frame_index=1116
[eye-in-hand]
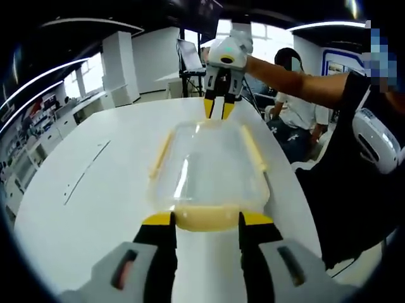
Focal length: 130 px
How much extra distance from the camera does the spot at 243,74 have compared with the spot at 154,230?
0.172 m.
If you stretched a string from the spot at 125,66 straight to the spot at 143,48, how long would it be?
1.302 m.
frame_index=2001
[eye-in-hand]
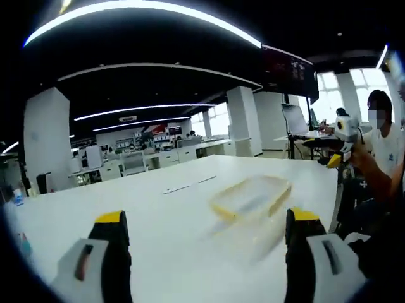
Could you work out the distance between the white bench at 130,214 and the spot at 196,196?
0.261 m.
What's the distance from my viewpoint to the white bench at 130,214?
0.368 m.
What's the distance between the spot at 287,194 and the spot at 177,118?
6.215 m.
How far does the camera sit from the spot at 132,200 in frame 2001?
0.492 m.
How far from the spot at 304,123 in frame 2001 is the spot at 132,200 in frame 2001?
1.312 m.
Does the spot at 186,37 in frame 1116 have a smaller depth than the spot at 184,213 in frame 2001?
No.
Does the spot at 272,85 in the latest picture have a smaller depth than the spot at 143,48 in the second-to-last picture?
Yes.
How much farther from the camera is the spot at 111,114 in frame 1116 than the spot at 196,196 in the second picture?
0.185 m.
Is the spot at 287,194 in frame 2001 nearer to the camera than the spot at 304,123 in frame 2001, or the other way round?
The spot at 287,194 in frame 2001.
